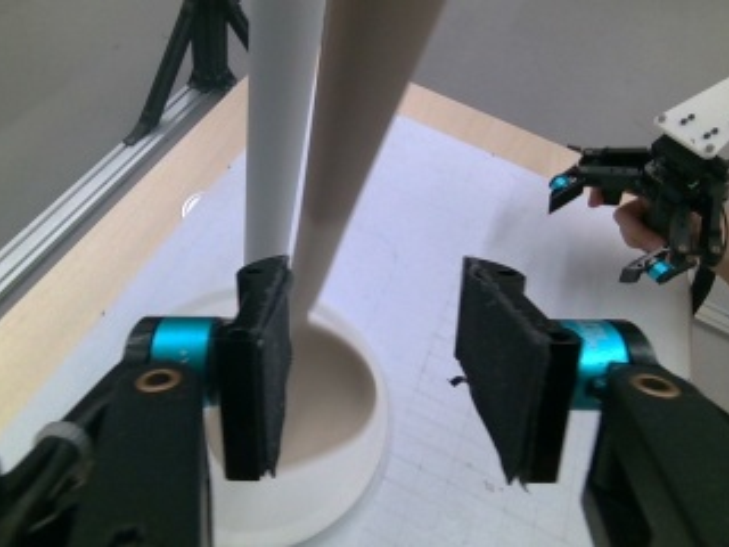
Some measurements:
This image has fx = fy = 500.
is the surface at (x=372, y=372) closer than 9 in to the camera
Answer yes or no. No
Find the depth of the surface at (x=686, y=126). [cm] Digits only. 41.3
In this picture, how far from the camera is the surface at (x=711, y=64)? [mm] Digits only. 2187
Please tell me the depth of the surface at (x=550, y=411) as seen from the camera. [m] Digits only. 0.077
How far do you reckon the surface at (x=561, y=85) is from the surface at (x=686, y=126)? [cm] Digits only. 162.6
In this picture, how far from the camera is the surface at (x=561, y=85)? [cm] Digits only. 186.3
